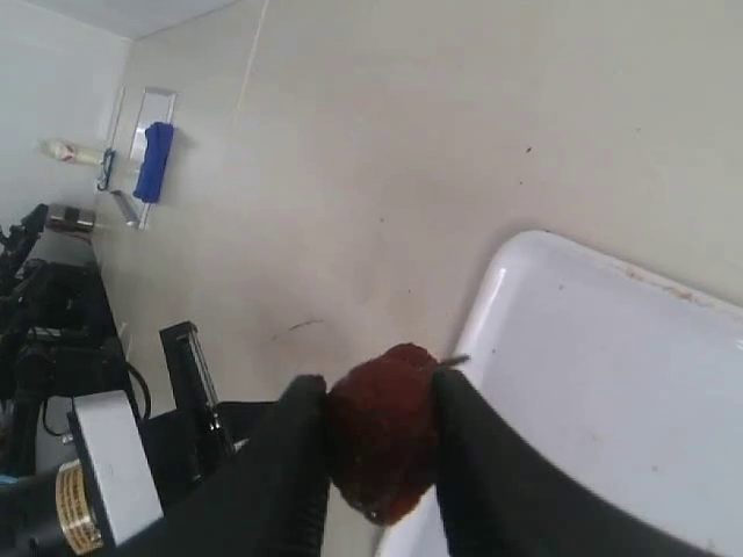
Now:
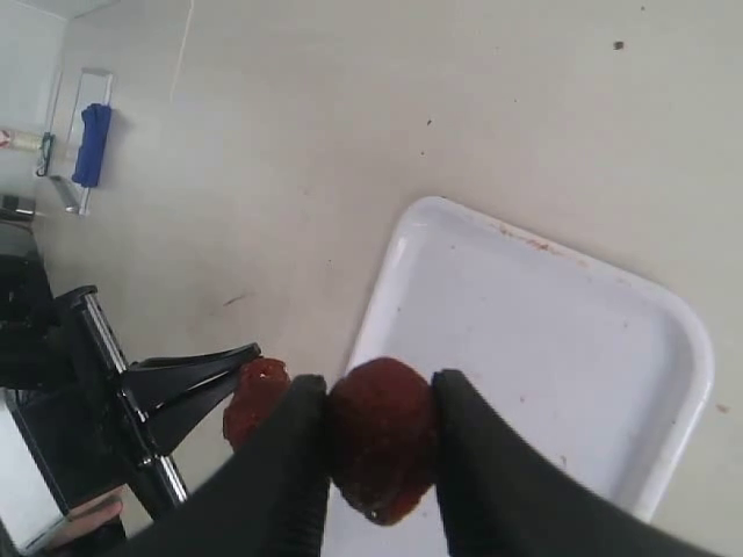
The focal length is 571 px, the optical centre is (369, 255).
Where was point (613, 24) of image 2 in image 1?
out of view
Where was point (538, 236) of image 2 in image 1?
[675, 282]
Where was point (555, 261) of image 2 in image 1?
[698, 313]
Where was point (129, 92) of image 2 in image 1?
[193, 110]
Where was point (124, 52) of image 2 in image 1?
[189, 71]
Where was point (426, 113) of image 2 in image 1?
[527, 139]
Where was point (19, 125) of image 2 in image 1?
[81, 141]
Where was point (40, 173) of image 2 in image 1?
[100, 187]
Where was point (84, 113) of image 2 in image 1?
[147, 131]
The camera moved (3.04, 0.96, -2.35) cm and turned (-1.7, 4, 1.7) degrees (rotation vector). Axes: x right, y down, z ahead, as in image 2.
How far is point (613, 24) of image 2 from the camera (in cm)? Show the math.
In image 1: out of view, so can't triangulate
Depth by eye ≈ 26.5 cm
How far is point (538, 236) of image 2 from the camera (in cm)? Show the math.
In image 1: (675, 282)
Lens distortion: small
Corrected for the turn = (675, 282) rotated by (1.7, -4, -1.7) degrees = (626, 256)
Parallax in x = 626 − 538 = 88 px
Pixels from centre = 626 − 369 = 257 px
Depth = (focal length × move right − pixels from centre × move ahead) / parallax = (571 × 3.04 − 257 × (-2.35)) / 88 = (1735.84 − (-603.95)) / 88 = 2339.79 / 88 = 26.6 cm
